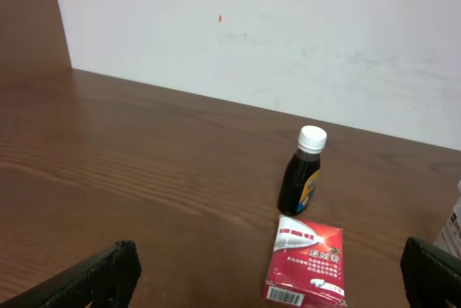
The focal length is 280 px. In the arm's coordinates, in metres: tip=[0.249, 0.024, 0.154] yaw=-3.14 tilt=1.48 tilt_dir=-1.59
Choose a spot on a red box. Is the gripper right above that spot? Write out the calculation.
Red box: pixel (305, 279)
Spot straight below the gripper: below the image
Error right in the image ≈ 0.059 m
Error up in the image ≈ 0.083 m
Image right, in the arm's axes = (cos(yaw), sin(yaw)) = (cos(-3.14), sin(-3.14)) = (-1.000, -0.002)
Image up, in the arm's axes = (-sin(yaw), cos(yaw)) = (0.002, -1.000)
Move = error right × image right + error up × image up = 0.059 × (-1.000, -0.002) + 0.083 × (0.002, -1.000) = (-0.059, -0.083) m
Goal = tip + move = (0.249, 0.024) + (-0.059, -0.083) = (0.190, -0.059) m
Length of the move = √((-0.059)² + (-0.083)²) = 0.102 m
Lined up (within 0.02 m)? 0.102 ≥ 0.02, so no
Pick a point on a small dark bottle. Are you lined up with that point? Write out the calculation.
Small dark bottle: pixel (302, 171)
Spot straight below the gripper: below the image
Error right in the image ≈ 0.061 m
Error up in the image ≈ 0.199 m
Image right, in the arm's axes = (cos(yaw), sin(yaw)) = (cos(-3.14), sin(-3.14)) = (-1.000, -0.002)
Image up, in the arm's axes = (-sin(yaw), cos(yaw)) = (0.002, -1.000)
Move = error right × image right + error up × image up = 0.061 × (-1.000, -0.002) + 0.199 × (0.002, -1.000) = (-0.061, -0.199) m
Goal = tip + move = (0.249, 0.024) + (-0.061, -0.199) = (0.188, -0.175) m
Length of the move = √((-0.061)² + (-0.199)²) = 0.208 m
Lined up (within 0.02 m)? 0.208 ≥ 0.02, so no
